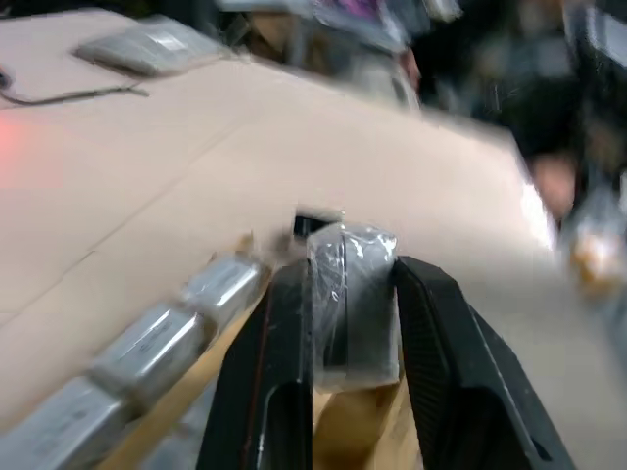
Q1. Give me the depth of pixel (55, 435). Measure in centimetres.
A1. Looks like 13.2 centimetres.

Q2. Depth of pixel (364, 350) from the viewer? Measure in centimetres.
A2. I'd say 9.5 centimetres.

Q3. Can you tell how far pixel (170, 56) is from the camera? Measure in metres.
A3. Its depth is about 0.547 metres.

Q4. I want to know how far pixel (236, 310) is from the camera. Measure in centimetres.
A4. It's roughly 20.4 centimetres from the lens.

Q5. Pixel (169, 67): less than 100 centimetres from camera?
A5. Yes.

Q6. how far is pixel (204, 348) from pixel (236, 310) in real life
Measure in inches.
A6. About 1.0 inches apart.

